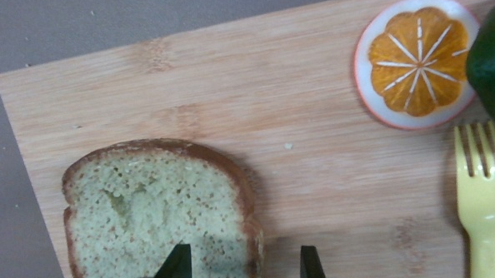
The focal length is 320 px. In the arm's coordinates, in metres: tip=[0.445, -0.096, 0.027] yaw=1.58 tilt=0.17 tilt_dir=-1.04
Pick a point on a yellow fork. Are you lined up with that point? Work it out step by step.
Yellow fork: at (484, 219)
Where the gripper would land: (248, 260)
Gap right in the image ≈ 0.113 m
Gap up in the image ≈ 0.025 m
Image right, in the arm's axes = (cos(yaw), sin(yaw)) = (cos(1.58), sin(1.58)) = (-0.009, 1.000)
Image up, in the arm's axes = (-sin(yaw), cos(yaw)) = (-1.000, -0.009)
Move = gap right × image right + gap up × image up = 0.113 × (-0.009, 1.000) + 0.025 × (-1.000, -0.009) = (-0.026, 0.113) m
New position = tip + move = (0.445, -0.096) + (-0.026, 0.113) = (0.419, 0.017) m
Length of the move = √((-0.026)² + 0.113²) = 0.116 m
Lined up (within 0.02 m)? 0.116 ≥ 0.02, so no
